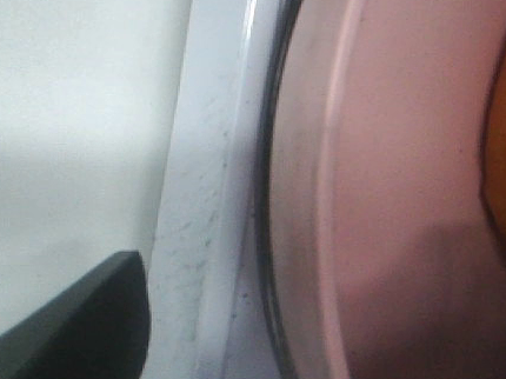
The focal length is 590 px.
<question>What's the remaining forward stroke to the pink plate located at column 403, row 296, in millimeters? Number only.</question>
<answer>26</answer>
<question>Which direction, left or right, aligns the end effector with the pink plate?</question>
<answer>right</answer>
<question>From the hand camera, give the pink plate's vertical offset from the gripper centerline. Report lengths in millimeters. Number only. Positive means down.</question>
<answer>22</answer>
